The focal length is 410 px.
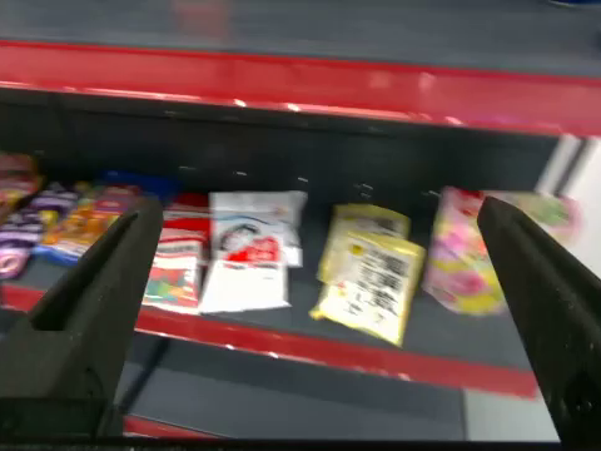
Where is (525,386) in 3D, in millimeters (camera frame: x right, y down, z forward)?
(328, 235, 614)

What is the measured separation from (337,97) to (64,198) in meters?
0.713

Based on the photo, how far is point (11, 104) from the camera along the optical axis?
79.7 centimetres

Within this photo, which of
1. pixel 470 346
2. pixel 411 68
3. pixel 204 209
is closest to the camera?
pixel 411 68

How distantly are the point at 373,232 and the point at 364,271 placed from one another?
0.299 feet

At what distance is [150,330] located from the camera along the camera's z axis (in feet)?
2.145

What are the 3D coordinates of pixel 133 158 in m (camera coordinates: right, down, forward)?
(-0.340, -0.136, 0.836)

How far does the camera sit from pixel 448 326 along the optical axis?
64.7cm

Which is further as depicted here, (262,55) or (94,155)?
(94,155)

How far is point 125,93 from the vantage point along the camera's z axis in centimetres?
34.6

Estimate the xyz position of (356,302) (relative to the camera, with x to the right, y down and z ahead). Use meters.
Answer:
(0.087, 0.119, 0.642)

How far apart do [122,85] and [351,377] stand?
2.813 feet

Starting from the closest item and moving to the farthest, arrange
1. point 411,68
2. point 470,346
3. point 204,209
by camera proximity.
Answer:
1. point 411,68
2. point 470,346
3. point 204,209

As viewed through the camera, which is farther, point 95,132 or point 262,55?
point 95,132

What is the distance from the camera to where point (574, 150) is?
2.355 feet

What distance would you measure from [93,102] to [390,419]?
2.992ft

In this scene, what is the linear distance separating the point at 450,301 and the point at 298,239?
0.902ft

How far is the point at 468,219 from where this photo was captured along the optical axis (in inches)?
22.12

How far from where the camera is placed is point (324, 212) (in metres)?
0.808

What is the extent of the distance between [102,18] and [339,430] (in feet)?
2.938

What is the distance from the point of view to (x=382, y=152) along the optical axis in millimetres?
738

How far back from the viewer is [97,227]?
2.408ft
